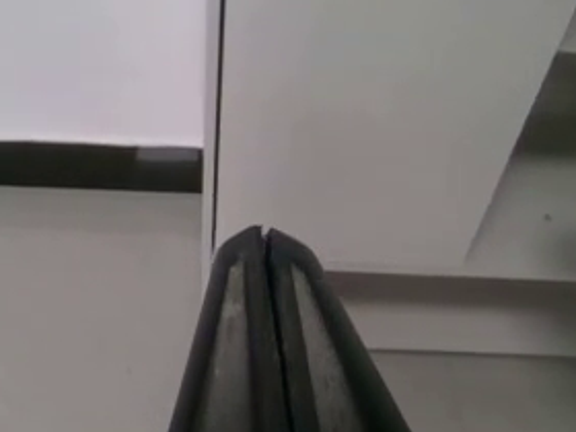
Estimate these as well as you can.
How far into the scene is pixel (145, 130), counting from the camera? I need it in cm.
Pixel (145, 130) sits about 85.1 cm away.
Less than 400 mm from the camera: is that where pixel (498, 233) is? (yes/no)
no
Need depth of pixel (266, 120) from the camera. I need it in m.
It's about 0.539 m away.
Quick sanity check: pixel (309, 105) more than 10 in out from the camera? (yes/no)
yes
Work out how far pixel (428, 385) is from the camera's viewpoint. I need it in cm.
Somewhere near 75.1 cm.
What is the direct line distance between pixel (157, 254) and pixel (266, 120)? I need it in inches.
I'd say 13.3 in.
